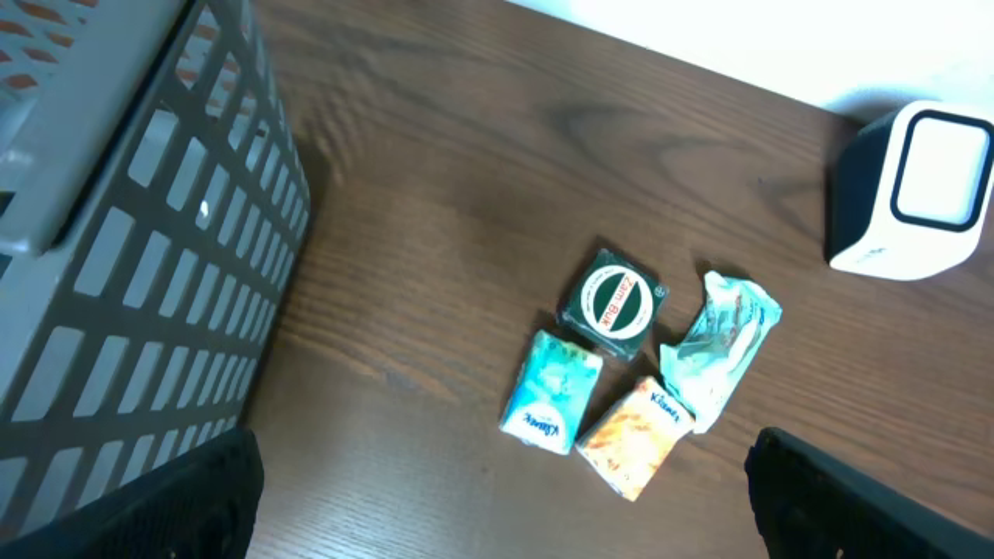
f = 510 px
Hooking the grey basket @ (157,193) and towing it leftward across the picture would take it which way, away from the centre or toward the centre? away from the centre
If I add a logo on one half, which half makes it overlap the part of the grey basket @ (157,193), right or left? left
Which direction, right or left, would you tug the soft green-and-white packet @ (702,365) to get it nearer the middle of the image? left
